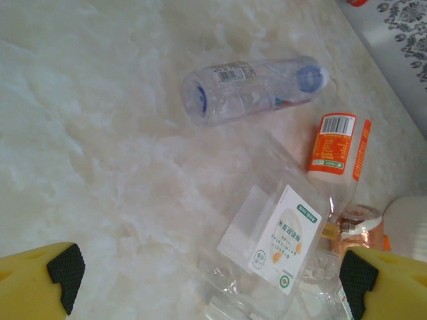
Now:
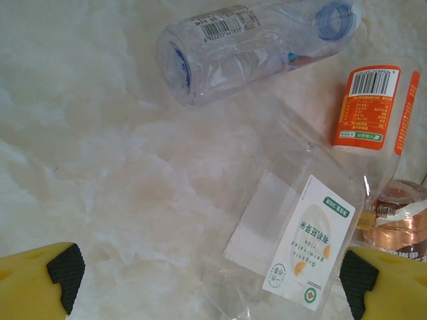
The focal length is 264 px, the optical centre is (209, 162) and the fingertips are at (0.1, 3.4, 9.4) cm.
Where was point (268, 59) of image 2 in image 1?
[260, 99]
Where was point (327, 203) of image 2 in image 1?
[299, 209]
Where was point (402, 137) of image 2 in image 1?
[358, 167]
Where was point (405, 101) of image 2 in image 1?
[360, 140]
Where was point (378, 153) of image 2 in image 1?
[340, 177]
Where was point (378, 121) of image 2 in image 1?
[340, 153]
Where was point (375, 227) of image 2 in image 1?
[341, 241]
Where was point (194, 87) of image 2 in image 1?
[209, 112]
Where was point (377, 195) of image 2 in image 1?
[340, 212]
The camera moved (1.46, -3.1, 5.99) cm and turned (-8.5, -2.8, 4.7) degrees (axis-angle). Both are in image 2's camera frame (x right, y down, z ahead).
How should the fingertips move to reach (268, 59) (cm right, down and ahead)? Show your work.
Same point in image 1: (260, 99)
Lens distortion: small
Without the rotation = (260, 99) rotated by (8.5, 2.8, -4.7) degrees = (269, 50)
Shift in y = 50 - 59 = -9 px, too small to triangulate
Estimated depth ≈ 17.6 cm
Right of the camera = (x - centre x) × depth / focal length = (268 - 209) × 17.6 / 264 = 3.9 cm
Down from the camera = (y - centre y) × depth / focal length = (59 - 162) × 17.6 / 264 = -6.9 cm
From the fingertips = (right, down, depth) - fingertips = (3.9, -6.9, 17.6) - (0.1, 3.4, 9.4) = (3.8, -10.3, 8.2) cm
Between the fingers? no
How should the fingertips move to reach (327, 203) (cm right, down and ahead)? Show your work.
Same point in image 1: (299, 209)
Lens distortion: small
Without the rotation = (299, 209) rotated by (8.5, 2.8, -4.7) degrees = (314, 162)
Shift in y = 162 - 203 = -41 px
Pixels from centre = 162 - 162 = 0 px
Depth = (focal length × move down - pixels from centre × move ahead) / shift = (264 × (-3.1) - 0 × 5.99) / (-41) = (-818.4 - 0) / (-41) = -818.4 / (-41) = 20.0 cm
Right of the camera = (x - centre x) × depth / focal length = (327 - 209) × 20.0 / 264 = 8.9 cm
Down from the camera = (y - centre y) × depth / focal length = (203 - 162) × 20.0 / 264 = 3.1 cm
From the fingertips = (right, down, depth) - fingertips = (8.9, 3.1, 20.0) - (0.1, 3.4, 9.4) = (8.8, -0.3, 10.6) cm
Between the fingers? no
